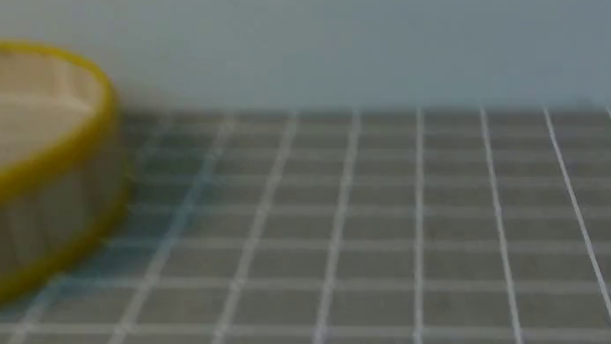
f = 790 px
Which is farther from the spot the photo was taken from, the spot at 409,280 or the spot at 137,170? spot at 137,170
Distance of the spot at 603,279 from the lens in inches? Leave out the unit. 15.6
How much is the distance from the spot at 530,275 to the spot at 282,294 in inches? Leave out the unit. 5.1
Determine whether the spot at 300,218 is positioned farther from the camera than the spot at 530,275. Return a boolean. true
how far away is the spot at 282,294 from the camera in this shot
Report lengths in inches. Leave out the unit. 15.9
